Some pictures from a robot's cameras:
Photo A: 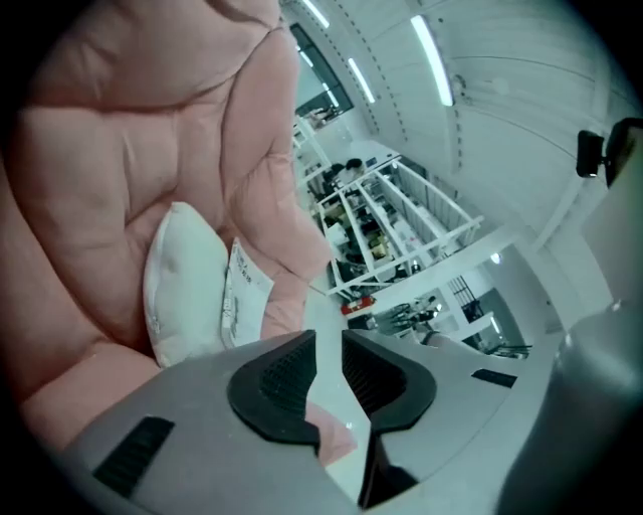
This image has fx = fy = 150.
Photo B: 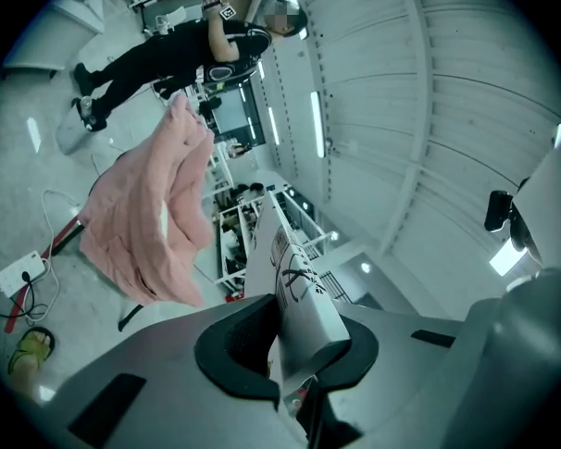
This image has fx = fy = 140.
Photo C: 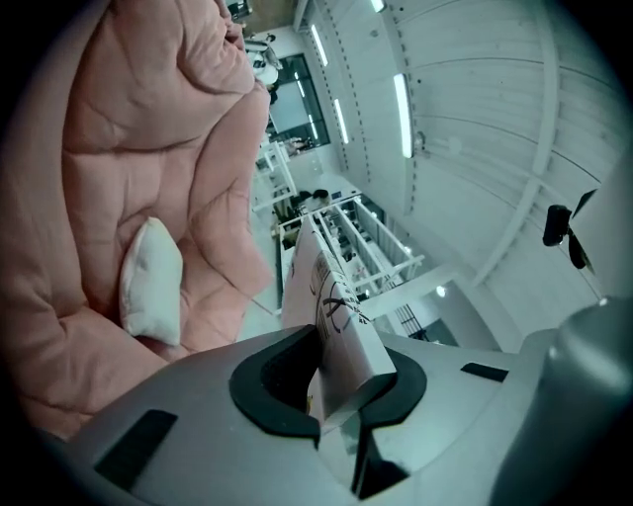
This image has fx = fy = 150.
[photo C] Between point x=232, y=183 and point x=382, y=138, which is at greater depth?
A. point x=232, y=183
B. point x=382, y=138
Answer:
B. point x=382, y=138
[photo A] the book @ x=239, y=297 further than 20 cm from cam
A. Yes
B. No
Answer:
A. Yes
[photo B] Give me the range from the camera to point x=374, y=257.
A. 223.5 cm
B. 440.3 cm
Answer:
A. 223.5 cm
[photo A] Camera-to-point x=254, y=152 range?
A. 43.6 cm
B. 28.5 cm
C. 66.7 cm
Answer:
B. 28.5 cm
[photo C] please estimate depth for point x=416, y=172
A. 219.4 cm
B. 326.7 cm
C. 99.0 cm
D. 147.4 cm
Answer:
A. 219.4 cm
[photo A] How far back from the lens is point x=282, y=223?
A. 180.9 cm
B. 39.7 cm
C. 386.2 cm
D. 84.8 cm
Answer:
B. 39.7 cm
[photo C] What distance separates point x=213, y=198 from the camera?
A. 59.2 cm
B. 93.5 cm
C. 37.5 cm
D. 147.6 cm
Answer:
C. 37.5 cm
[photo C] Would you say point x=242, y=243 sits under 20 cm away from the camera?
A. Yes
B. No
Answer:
B. No
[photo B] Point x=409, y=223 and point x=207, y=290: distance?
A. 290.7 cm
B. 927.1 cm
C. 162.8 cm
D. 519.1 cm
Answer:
A. 290.7 cm
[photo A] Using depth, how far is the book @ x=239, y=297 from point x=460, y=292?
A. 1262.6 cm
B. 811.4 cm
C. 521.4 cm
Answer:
B. 811.4 cm
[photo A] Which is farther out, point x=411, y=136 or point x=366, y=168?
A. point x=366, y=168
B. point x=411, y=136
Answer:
A. point x=366, y=168
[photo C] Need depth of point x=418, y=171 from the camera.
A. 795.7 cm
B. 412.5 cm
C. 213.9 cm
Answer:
C. 213.9 cm
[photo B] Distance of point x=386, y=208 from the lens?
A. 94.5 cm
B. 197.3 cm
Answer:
B. 197.3 cm
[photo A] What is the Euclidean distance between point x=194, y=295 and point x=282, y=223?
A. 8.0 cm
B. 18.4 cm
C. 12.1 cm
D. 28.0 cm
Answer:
D. 28.0 cm
